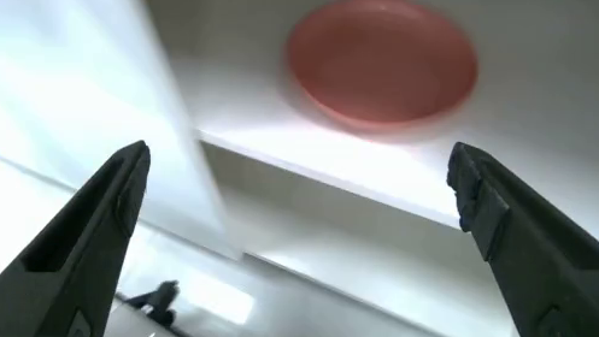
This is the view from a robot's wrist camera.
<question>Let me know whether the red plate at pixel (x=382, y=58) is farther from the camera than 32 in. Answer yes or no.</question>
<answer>No.</answer>
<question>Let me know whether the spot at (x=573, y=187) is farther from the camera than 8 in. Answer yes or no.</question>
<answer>Yes.</answer>
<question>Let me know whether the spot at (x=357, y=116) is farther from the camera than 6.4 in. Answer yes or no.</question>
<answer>Yes.</answer>
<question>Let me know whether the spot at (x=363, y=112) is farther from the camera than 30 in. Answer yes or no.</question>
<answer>No.</answer>
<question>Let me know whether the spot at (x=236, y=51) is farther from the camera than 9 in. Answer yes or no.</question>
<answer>Yes.</answer>
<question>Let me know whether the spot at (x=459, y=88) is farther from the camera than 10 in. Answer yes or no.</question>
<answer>Yes.</answer>
